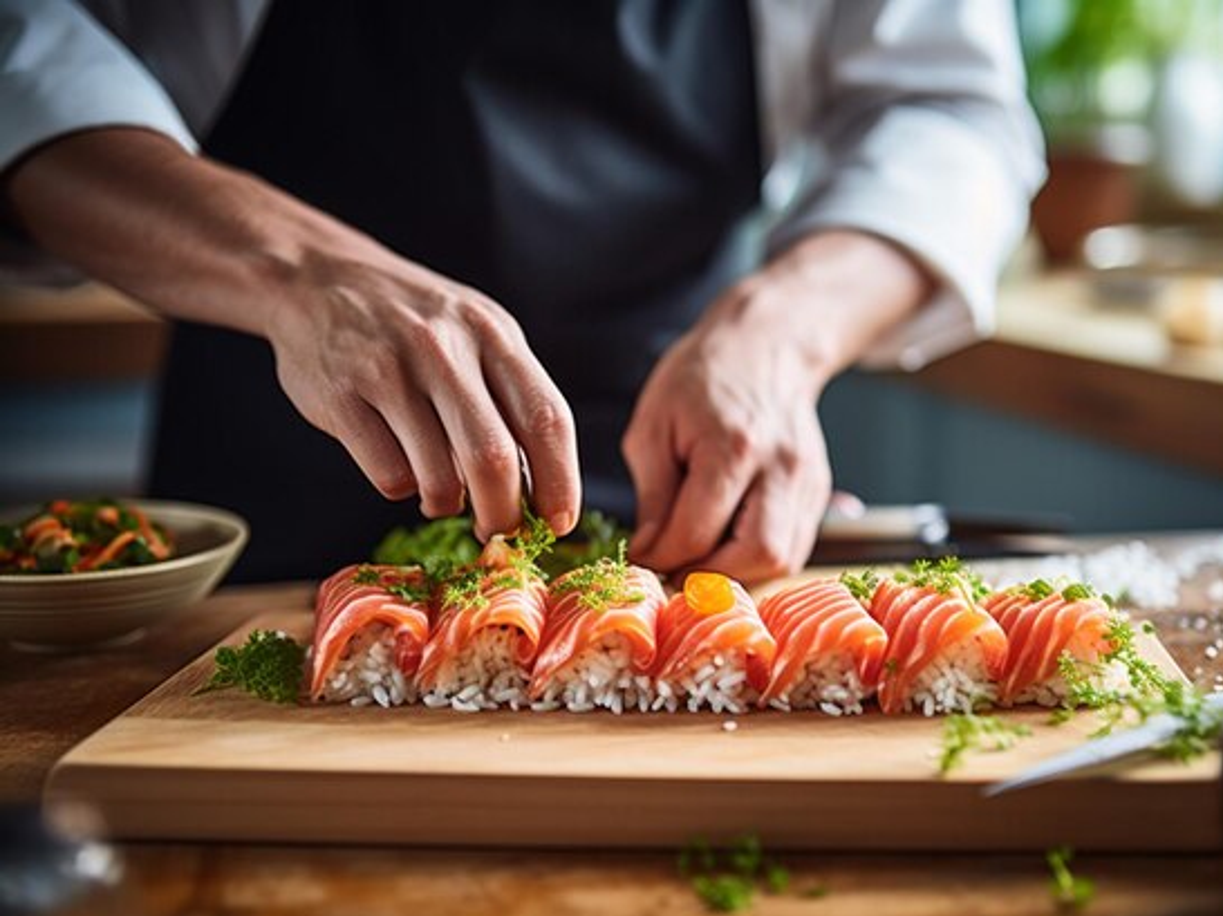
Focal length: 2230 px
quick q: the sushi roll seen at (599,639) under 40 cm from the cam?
nope
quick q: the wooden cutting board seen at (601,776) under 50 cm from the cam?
nope
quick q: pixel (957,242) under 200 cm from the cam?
yep
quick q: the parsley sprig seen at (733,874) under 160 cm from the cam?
yep
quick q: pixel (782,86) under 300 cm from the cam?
yep
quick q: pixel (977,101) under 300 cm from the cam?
yep
